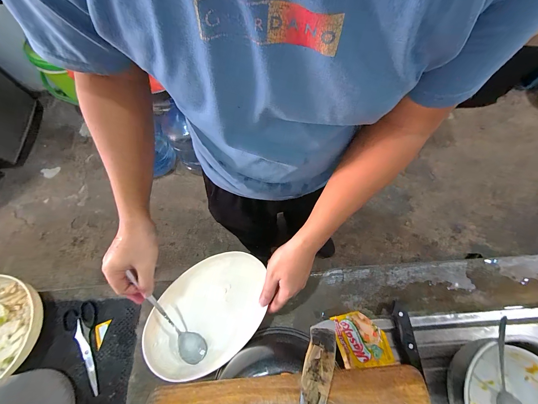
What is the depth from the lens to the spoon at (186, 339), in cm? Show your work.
Opposite edges: (133, 269), (196, 364)
Real size parallel to the image plane ≈ 19.0 cm
Size in pixels = √((196 - 133)² + (364 - 269)²) = 114 px
Focal length ≈ 230 px
Depth = focal length × real size / size in pixels = 230 × 19.0 / 114 = 38.3 cm
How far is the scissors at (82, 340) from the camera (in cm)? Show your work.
Opposite edges: (90, 301), (93, 396)
Real size parallel to the image plane ≈ 16.9 cm
Size in pixels = √((93 - 90)² + (396 - 301)²) = 95 px
Depth = focal length × real size / size in pixels = 230 × 16.9 / 95 = 40.9 cm
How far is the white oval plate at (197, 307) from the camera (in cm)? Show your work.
Opposite edges: (261, 261), (151, 371)
Real size parallel to the image plane ≈ 27.8 cm
Size in pixels = √((261 - 151)² + (371 - 261)²) = 156 px
Depth = focal length × real size / size in pixels = 230 × 27.8 / 156 = 41.0 cm
